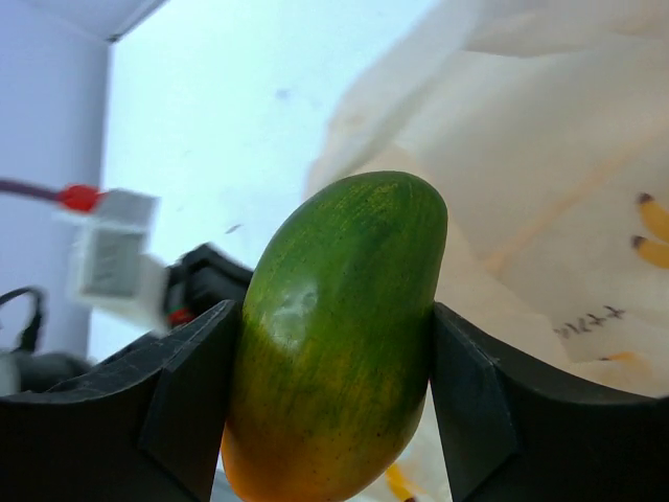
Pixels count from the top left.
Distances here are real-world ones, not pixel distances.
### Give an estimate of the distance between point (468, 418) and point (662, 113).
About 0.265 m apart.

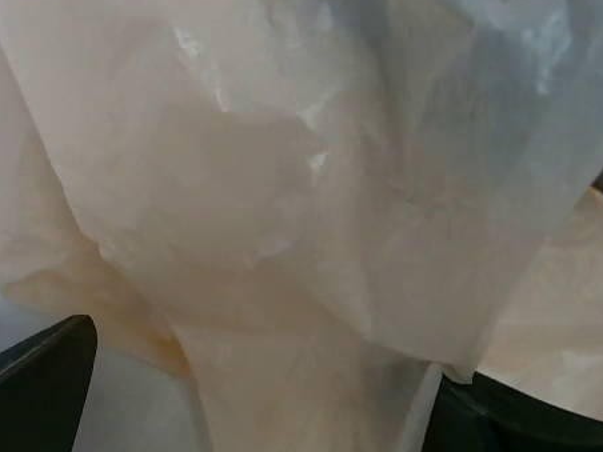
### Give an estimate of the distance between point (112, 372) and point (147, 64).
About 0.098 m apart.

